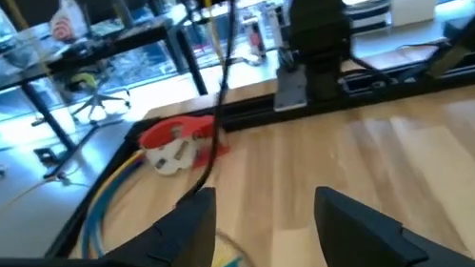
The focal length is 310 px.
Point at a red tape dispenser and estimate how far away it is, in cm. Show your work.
Pixel: (175, 142)
Edges: (145, 153), (211, 135)
Apparent span = √((211 − 145)² + (153 − 135)²) = 68 px
Physical span ≈ 10.4 cm
Distance from the camera = focal length × physical span ÷ apparent span = 310 × 10.4 ÷ 68 = 47.4 cm
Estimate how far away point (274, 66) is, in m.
2.877
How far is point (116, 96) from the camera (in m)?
3.278
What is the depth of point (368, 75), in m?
0.494
